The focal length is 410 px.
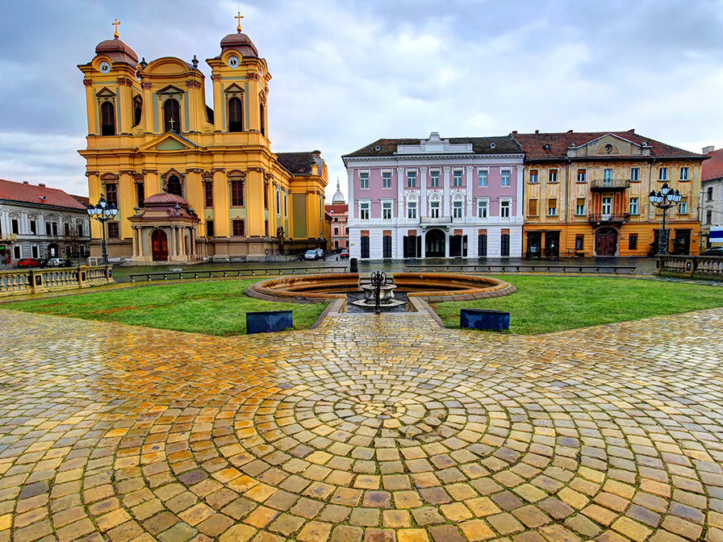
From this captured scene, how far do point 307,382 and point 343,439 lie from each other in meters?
1.67

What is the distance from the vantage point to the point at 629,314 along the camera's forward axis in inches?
396

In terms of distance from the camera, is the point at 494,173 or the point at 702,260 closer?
the point at 702,260

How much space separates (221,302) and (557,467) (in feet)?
38.1

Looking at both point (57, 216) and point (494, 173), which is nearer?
point (494, 173)

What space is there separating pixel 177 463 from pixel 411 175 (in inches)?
1670

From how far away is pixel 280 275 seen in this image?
23.5 m

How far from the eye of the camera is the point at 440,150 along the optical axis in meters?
43.3

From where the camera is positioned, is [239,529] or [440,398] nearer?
[239,529]

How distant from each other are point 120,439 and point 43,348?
17.4ft

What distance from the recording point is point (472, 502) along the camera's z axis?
2840 mm

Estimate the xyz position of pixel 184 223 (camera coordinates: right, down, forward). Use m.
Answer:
(-18.07, -4.91, 42.38)

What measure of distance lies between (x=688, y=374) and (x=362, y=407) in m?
4.56

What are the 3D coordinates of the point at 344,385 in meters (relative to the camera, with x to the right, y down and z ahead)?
(-0.22, 1.45, 5.23)

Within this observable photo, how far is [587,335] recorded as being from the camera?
7.82 metres

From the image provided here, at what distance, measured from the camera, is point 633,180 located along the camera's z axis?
43986 mm

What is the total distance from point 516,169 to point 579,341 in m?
39.7

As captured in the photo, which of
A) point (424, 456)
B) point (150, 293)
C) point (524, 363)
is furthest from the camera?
point (150, 293)

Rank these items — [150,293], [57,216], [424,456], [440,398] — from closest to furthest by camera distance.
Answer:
1. [424,456]
2. [440,398]
3. [150,293]
4. [57,216]

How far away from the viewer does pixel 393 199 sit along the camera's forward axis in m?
43.8

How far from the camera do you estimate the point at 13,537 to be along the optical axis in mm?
2647

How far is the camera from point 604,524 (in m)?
2.60

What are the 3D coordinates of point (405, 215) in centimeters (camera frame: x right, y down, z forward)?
(476, -593, 4395)
